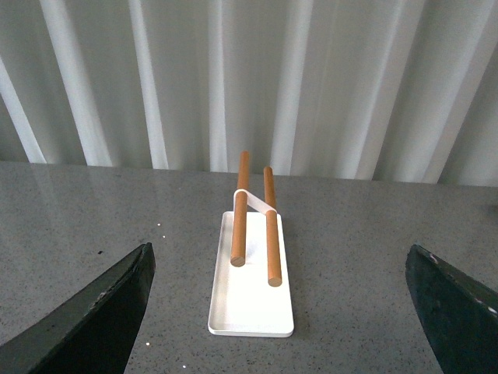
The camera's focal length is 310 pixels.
Depth-wise, along the approach, the white tray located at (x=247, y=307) lies in front of the fingers by 20.2 cm.
Centering the tool tip on the white tray calls for a sideways translation of 1.0 cm left.
